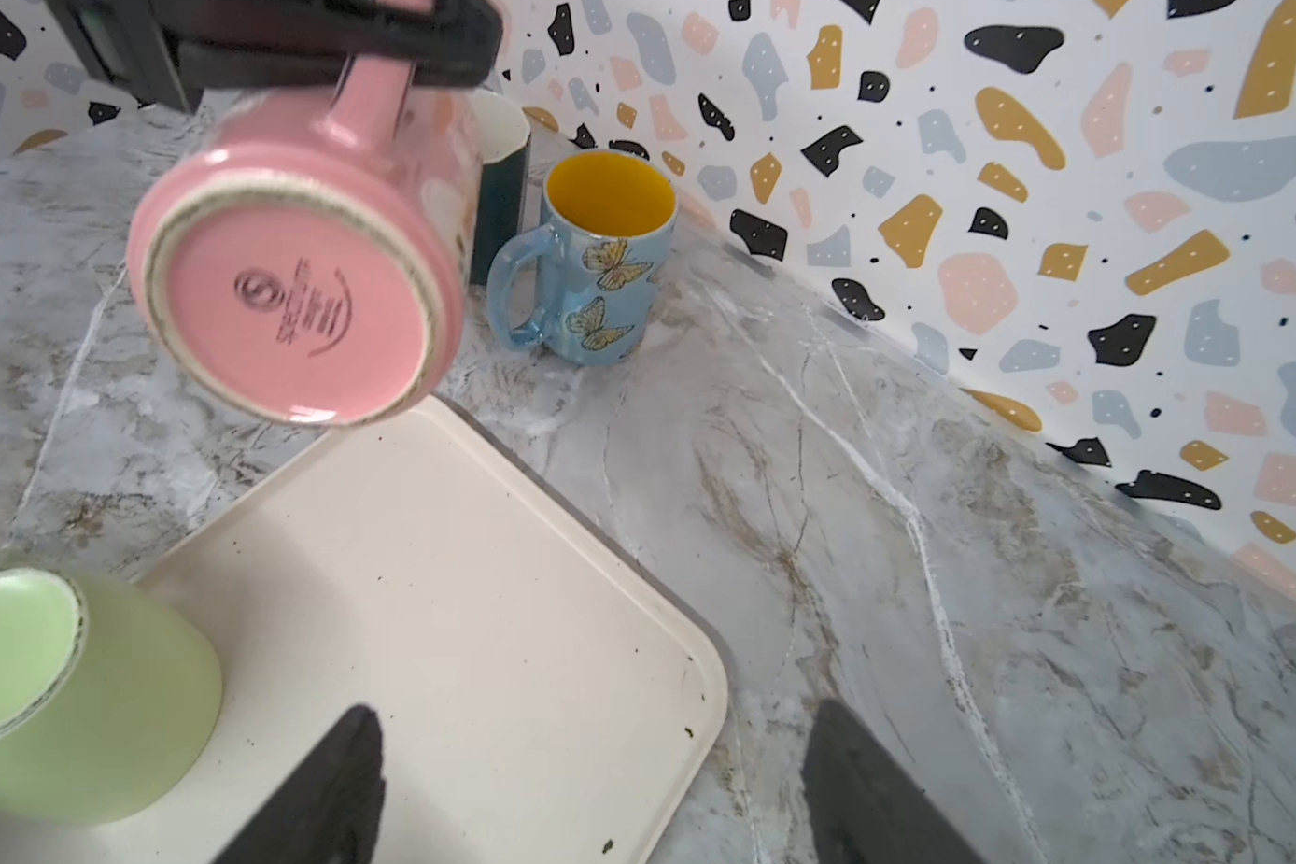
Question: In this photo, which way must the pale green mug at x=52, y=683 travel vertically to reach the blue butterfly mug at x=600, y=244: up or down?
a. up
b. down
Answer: a. up

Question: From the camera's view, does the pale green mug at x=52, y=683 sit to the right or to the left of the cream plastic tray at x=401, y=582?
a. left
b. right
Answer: a. left

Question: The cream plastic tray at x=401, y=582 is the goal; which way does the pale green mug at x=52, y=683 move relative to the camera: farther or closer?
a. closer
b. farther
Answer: b. farther

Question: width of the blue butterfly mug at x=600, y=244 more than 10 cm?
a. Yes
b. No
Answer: b. No

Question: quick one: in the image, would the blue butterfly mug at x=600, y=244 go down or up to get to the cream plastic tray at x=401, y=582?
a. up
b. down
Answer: b. down

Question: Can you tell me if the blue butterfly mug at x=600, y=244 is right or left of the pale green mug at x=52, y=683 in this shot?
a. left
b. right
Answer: b. right

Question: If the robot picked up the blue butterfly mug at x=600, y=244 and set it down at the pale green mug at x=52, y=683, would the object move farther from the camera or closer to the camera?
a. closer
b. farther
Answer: a. closer

